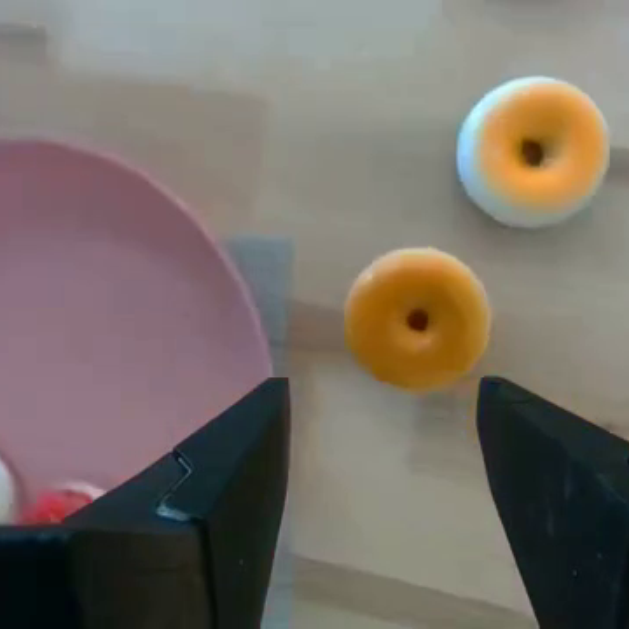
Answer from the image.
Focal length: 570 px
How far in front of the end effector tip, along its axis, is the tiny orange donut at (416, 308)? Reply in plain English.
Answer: I'd say 87 millimetres.
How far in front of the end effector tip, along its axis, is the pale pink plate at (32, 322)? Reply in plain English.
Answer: I'd say 117 millimetres.
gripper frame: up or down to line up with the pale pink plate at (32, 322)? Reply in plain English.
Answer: Move down.
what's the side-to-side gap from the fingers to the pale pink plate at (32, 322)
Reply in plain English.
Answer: That's 136 millimetres to the left.
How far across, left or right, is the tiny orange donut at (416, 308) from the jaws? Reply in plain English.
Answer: Something like 15 millimetres to the right.
